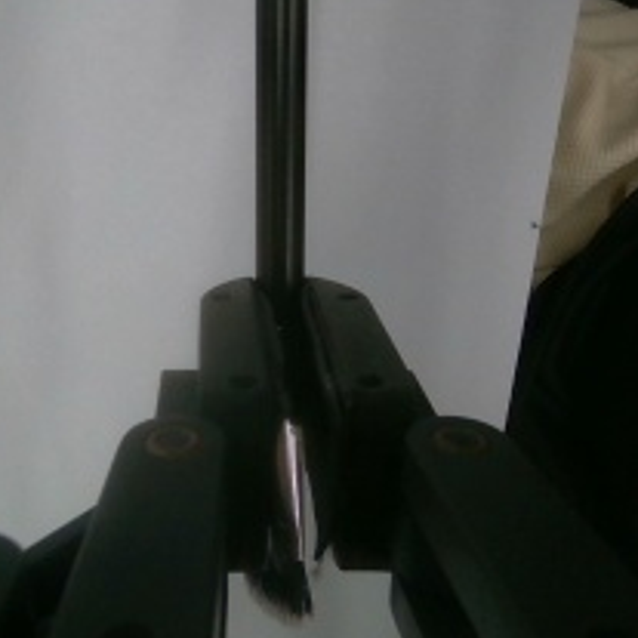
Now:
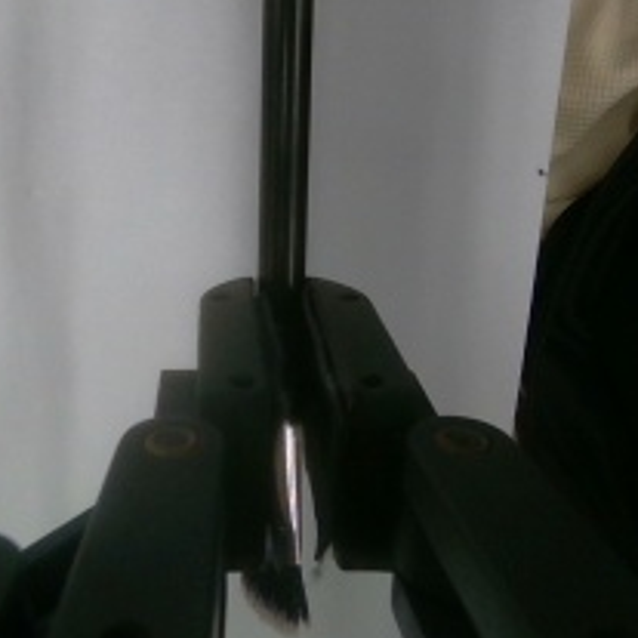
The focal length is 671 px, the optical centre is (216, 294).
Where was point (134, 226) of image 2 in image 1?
[160, 233]
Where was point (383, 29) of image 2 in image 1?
[400, 83]
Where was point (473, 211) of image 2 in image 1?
[471, 253]
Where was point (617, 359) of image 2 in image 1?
[593, 419]
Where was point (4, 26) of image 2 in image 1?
[62, 41]
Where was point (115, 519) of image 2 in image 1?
on the gripper
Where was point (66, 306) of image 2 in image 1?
[88, 301]
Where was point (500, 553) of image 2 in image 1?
on the gripper
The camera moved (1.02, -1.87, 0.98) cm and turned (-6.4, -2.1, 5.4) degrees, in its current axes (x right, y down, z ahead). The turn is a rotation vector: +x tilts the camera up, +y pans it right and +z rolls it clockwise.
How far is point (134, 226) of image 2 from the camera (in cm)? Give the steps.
Match in image 1: (160, 233)
Lens distortion: small
With the camera's turn undone = (160, 233) rotated by (6.4, 2.1, -5.4) degrees = (175, 161)
Parallax in y = 161 - 226 = -65 px
Pixels from centre = 161 - 294 = -133 px
Depth = (focal length * move down - pixels from centre * move ahead) / parallax = (671 * (-1.87) - (-133) * 0.98) / (-65) = (-1254.77 - (-130.34)) / (-65) = -1124.43 / (-65) = 17.3 cm
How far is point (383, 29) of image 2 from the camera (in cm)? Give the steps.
Match in image 1: (400, 83)
Lens distortion: small
With the camera's turn undone = (400, 83) rotated by (6.4, 2.1, -5.4) degrees = (410, -24)
Parallax in y = -24 - 29 = -53 px
Pixels from centre = -24 - 294 = -318 px
Depth = (focal length * move down - pixels from centre * move ahead) / parallax = (671 * (-1.87) - (-318) * 0.98) / (-53) = (-1254.77 - (-311.64)) / (-53) = -943.13 / (-53) = 17.8 cm
